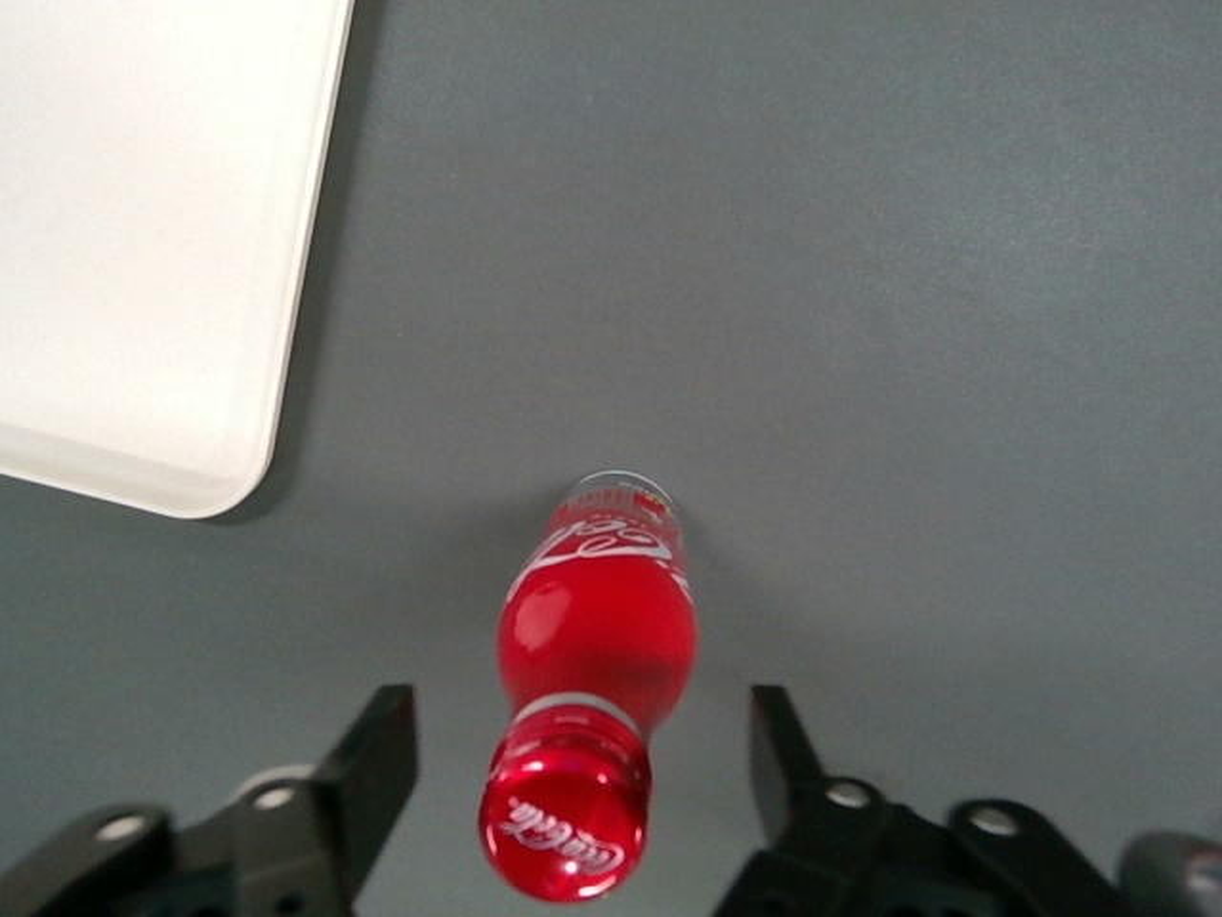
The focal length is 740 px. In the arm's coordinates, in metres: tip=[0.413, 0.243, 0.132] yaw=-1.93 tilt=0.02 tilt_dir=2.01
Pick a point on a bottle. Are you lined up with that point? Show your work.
Bottle: pixel (594, 652)
Going straight down, the gripper lands at: (573, 712)
Error right in the image ≈ 0.003 m
Error up in the image ≈ 0.009 m
Image right, in the arm's axes = (cos(yaw), sin(yaw)) = (cos(-1.93), sin(-1.93)) = (-0.352, -0.936)
Image up, in the arm's axes = (-sin(yaw), cos(yaw)) = (0.936, -0.352)
Move = error right × image right + error up × image up = 0.003 × (-0.352, -0.936) + 0.009 × (0.936, -0.352) = (0.007, -0.006) m
Goal = tip + move = (0.413, 0.243) + (0.007, -0.006) = (0.420, 0.237) m
Distance to move = √(0.007² + (-0.006)²) = 0.009 m
Lined up (within 0.02 m)? 0.009 < 0.02, so yes
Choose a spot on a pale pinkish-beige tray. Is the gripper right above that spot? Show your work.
Pale pinkish-beige tray: pixel (155, 230)
Going straight down, the gripper lands at: (573, 712)
Error right in the image ≈ -0.169 m
Error up in the image ≈ 0.127 m
Image right, in the arm's axes = (cos(yaw), sin(yaw)) = (cos(-1.93), sin(-1.93)) = (-0.352, -0.936)
Image up, in the arm's axes = (-sin(yaw), cos(yaw)) = (0.936, -0.352)
Move = error right × image right + error up × image up = -0.169 × (-0.352, -0.936) + 0.127 × (0.936, -0.352) = (0.178, 0.113) m
Goal = tip + move = (0.413, 0.243) + (0.178, 0.113) = (0.591, 0.356) m
Distance to move = √(0.178² + 0.113²) = 0.211 m
Lined up (within 0.02 m)? 0.211 ≥ 0.02, so no
